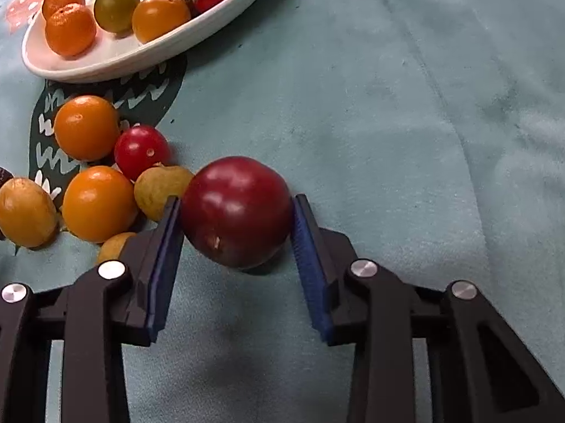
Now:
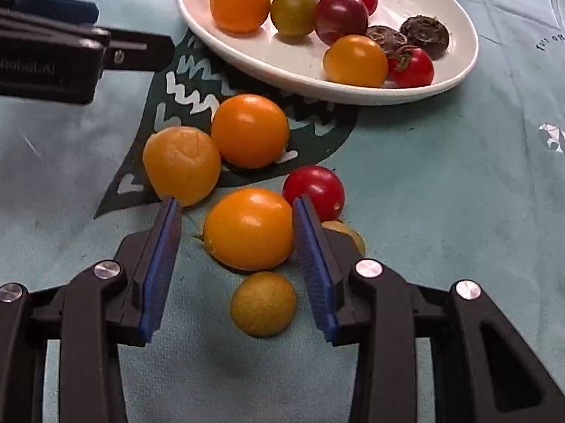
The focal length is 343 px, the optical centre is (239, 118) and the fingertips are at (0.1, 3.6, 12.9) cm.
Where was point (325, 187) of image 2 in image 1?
[141, 141]
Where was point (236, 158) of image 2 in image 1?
[83, 154]
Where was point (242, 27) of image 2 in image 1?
[79, 47]
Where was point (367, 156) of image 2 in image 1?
[199, 92]
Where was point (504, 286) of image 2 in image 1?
[400, 147]
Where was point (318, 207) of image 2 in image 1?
[135, 162]
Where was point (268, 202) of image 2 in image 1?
[99, 176]
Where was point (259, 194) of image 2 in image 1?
[92, 173]
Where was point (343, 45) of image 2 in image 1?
[139, 12]
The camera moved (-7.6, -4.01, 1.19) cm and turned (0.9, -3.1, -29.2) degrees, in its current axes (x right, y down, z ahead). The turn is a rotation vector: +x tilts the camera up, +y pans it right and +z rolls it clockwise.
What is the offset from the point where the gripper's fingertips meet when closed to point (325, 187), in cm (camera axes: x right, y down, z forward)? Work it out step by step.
Same point in image 1: (141, 141)
Lens distortion: small
Without the rotation = (141, 141) rotated by (-0.9, 3.1, 29.2) degrees = (160, 100)
Shift in x = 160 - 325 = -165 px
Pixels from centre = 160 - 239 = -79 px
Depth = (focal length · move right - pixels from centre · move ahead) / shift = (343 · (-7.6) - (-79) · 1.19) / (-165) = (-2606.8 - (-94.01)) / (-165) = -2512.79 / (-165) = 15.2 cm
Right of the camera ≈ 4.0 cm
Down from the camera ≈ 3.2 cm
From the fingertips = (right, down, depth) - fingertips = (4.0, 3.2, 15.2) - (0.1, 3.6, 12.9) = (3.9, -0.4, 2.3) cm
Would the fingertips close on that exact spot? no
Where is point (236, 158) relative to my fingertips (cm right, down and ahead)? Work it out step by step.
Same point in image 1: (83, 154)
Lens distortion: too large to triangulate
Depth by eye ≈ 16.8 cm
Right of the camera = (x - centre x) · depth / focal length = (236 - 239) · 16.8 / 343 = -0.1 cm
Down from the camera = (y - centre y) · depth / focal length = (158 - 118) · 16.8 / 343 = 2.0 cm
From the fingertips = (right, down, depth) - fingertips = (-0.1, 2.0, 16.8) - (0.1, 3.6, 12.9) = (-0.2, -1.6, 3.9) cm
Would the fingertips close on that exact spot? no
